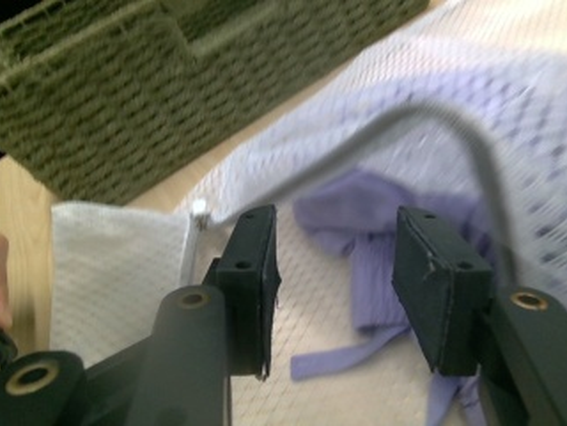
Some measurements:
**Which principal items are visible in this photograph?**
Green container, purple garment, white mesh bag, black gripper fingers

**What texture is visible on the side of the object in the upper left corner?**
A woven, basket-like texture

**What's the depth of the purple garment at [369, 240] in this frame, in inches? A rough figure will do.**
8 in

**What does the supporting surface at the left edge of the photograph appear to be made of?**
It appears to be made of light-coloured wood.

